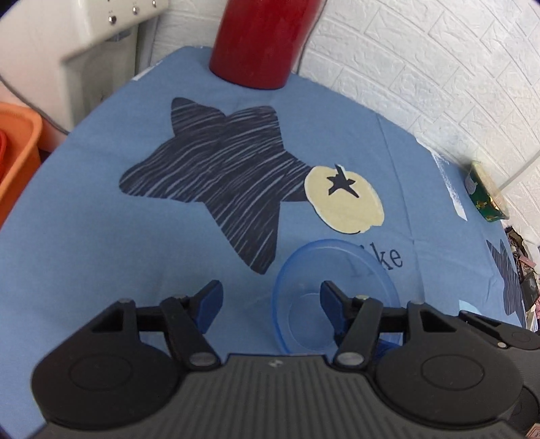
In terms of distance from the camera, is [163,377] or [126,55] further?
[126,55]

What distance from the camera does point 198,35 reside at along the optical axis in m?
0.36

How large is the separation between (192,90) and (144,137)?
0.11 metres

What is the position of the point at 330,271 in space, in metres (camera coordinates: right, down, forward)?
(0.045, 0.041, 0.214)

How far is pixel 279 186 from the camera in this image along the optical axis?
24.6 centimetres

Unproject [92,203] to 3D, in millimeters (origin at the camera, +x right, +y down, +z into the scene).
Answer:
(-153, -17, 166)

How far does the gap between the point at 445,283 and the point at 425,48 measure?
408mm

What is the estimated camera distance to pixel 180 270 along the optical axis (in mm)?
170

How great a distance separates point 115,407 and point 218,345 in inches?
4.91

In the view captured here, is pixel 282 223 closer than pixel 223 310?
No

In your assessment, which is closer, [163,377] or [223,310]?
[163,377]

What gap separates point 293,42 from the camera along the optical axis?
298 mm

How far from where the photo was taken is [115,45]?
0.29 meters

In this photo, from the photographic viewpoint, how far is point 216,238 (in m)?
0.19

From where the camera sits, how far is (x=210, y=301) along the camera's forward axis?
0.391 feet

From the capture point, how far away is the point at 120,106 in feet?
0.75

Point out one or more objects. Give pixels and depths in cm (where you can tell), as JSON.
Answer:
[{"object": "red thermos jug", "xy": [260, 44], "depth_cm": 28.5}, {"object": "green tin", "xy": [486, 192], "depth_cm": 40.2}, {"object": "clear blue plastic bowl", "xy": [338, 267]}, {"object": "orange basin", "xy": [17, 142]}, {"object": "blue tablecloth", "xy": [101, 253], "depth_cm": 15.1}]

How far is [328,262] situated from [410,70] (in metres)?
0.41
